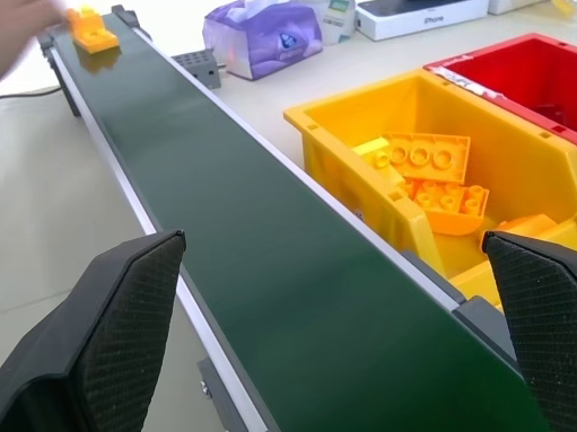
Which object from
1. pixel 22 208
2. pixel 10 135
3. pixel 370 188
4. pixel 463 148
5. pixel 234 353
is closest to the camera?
pixel 234 353

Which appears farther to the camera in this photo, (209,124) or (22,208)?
(22,208)

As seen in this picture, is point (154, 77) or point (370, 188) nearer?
point (370, 188)

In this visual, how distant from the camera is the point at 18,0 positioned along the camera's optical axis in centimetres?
28.6

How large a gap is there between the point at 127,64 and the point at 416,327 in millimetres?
391

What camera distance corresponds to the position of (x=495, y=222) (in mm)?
297

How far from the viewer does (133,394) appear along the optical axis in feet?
0.240

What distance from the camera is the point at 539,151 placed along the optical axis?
0.818 ft

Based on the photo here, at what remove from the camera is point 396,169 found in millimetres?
308

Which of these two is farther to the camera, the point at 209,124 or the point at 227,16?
the point at 227,16

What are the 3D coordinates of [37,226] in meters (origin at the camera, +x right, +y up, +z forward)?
(-0.205, -0.008, 0.363)

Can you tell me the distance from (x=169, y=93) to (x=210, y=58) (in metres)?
0.182

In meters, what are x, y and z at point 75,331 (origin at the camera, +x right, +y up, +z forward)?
(-0.030, -0.016, 0.062)

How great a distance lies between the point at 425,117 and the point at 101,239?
0.265 m

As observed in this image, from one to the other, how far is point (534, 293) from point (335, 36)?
57.9cm

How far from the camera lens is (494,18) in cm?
61.6

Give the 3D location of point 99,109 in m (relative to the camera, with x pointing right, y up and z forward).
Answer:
(-0.149, 0.084, 0.351)

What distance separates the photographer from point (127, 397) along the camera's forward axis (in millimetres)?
71

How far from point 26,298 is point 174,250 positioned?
26.0cm

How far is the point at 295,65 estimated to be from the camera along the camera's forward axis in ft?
1.843

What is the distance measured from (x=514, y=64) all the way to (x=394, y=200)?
0.233m

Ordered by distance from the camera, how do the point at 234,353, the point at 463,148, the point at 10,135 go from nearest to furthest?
1. the point at 234,353
2. the point at 463,148
3. the point at 10,135

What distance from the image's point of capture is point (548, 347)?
7.9 cm
